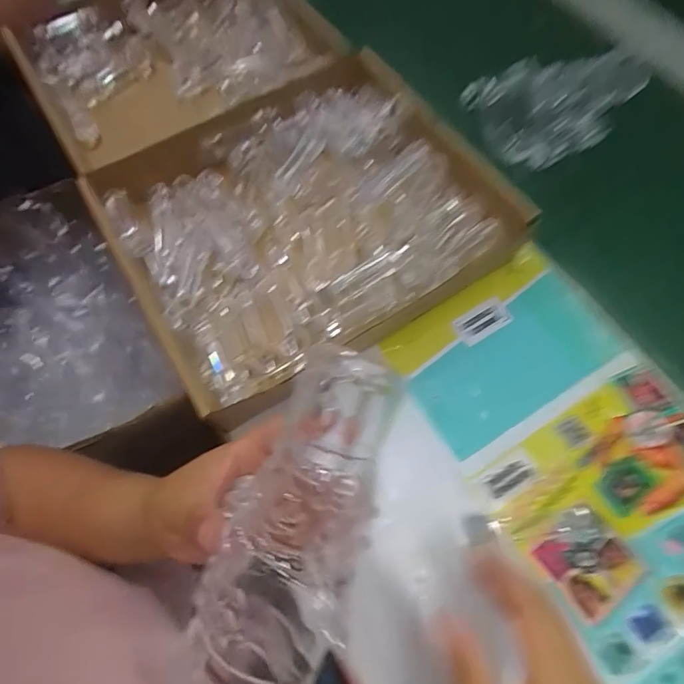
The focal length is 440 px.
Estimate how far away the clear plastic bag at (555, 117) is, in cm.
47.5
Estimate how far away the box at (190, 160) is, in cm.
41.4
